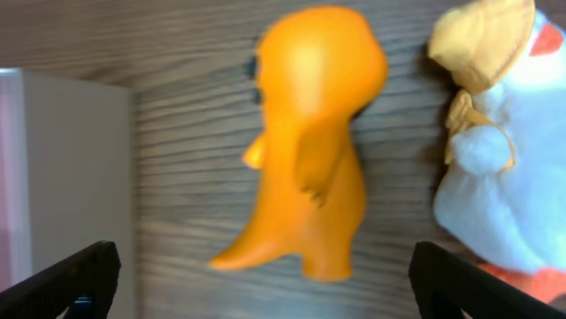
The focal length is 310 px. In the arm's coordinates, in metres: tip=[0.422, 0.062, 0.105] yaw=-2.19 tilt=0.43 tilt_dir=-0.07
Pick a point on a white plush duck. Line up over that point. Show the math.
White plush duck: at (497, 42)
Where the gripper would land: (286, 212)
Offset right in the image ~ 0.089 m
Offset up in the image ~ 0.078 m
Image right, in the arm's axes = (cos(yaw), sin(yaw)) = (cos(-2.19), sin(-2.19)) = (-0.580, -0.814)
Image up, in the arm's axes = (-sin(yaw), cos(yaw)) = (0.814, -0.580)
Move = offset right * image right + offset up * image up = 0.089 * (-0.580, -0.814) + 0.078 * (0.814, -0.580) = (0.012, -0.118) m
New position = tip + move = (0.422, 0.062) + (0.012, -0.118) = (0.434, -0.056) m
Length of the move = sqrt(0.012**2 + (-0.118)**2) = 0.119 m
Lined up to begin with (within 0.02 m)? 0.119 >= 0.02, so no
